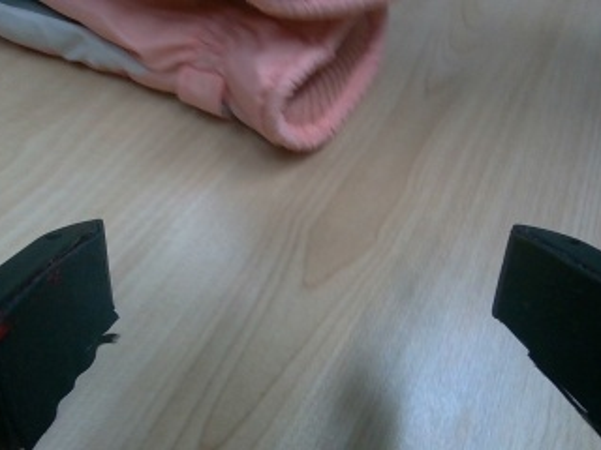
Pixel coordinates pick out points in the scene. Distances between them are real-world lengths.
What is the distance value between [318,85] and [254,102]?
0.143 feet

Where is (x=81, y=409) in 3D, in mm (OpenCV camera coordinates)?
(-61, 52, 107)

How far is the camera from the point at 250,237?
147mm

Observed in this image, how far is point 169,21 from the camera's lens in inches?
6.50

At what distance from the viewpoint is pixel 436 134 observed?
193 mm

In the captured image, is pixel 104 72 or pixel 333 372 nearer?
pixel 333 372

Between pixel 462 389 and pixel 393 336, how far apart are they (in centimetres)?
2.4

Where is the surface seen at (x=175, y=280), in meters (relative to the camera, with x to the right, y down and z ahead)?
(-0.042, 0.019, 0.134)

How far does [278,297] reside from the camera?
0.135m

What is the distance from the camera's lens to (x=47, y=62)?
0.625 feet

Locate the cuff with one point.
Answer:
(308, 85)

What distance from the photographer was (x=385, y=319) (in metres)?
0.136

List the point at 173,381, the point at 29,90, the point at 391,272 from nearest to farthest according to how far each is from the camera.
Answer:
the point at 173,381 < the point at 391,272 < the point at 29,90

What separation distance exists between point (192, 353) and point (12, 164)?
0.359 feet

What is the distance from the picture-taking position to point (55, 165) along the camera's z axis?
15.5 centimetres

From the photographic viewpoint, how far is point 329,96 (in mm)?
183

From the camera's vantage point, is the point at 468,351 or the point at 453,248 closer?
the point at 468,351

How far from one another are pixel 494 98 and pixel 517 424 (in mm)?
156
